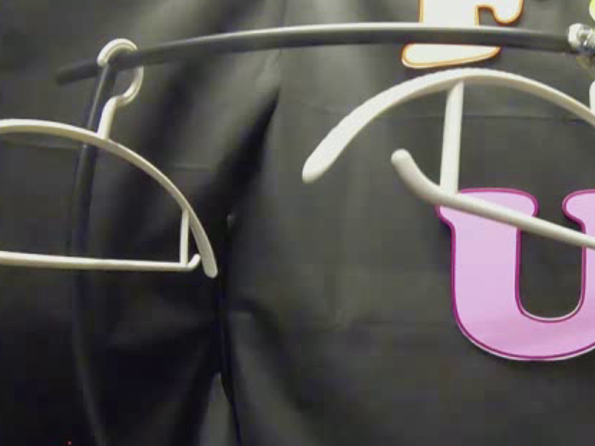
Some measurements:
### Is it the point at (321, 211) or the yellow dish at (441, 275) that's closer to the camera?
I can't tell, because I don't see any yellow dish.

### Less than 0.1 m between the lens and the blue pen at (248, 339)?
I can't tell, because I don't see any blue pen.

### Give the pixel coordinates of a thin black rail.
(479, 38)

